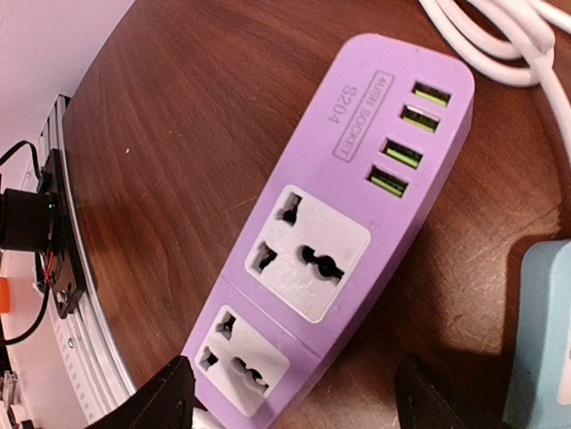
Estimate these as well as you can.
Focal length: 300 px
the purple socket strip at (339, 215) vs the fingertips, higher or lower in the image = higher
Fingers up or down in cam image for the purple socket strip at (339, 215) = up
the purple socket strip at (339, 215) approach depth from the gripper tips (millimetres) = 20
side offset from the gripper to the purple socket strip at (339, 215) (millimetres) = right by 13
